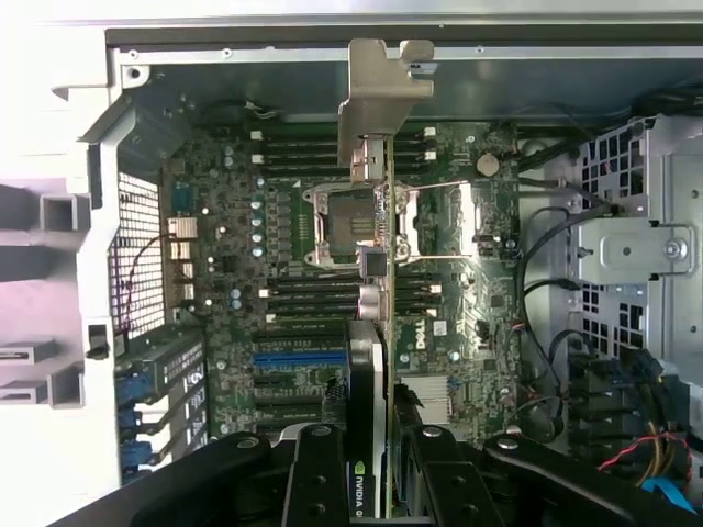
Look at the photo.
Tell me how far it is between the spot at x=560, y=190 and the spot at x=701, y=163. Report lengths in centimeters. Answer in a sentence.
The distance from the spot at x=560, y=190 to the spot at x=701, y=163 is 11.0 centimeters.
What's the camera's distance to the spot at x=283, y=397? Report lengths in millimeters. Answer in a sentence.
The camera sees the spot at x=283, y=397 at a depth of 391 millimeters.
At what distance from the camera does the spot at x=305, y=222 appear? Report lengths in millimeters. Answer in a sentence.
Along the camera's viewing axis, the spot at x=305, y=222 is 383 millimeters out.
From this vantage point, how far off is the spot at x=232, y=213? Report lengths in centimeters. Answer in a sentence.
The spot at x=232, y=213 sits 38.2 centimeters from the camera.
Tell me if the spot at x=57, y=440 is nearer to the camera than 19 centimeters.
no
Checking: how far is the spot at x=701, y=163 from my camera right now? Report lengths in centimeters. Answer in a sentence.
The spot at x=701, y=163 sits 31.3 centimeters from the camera.
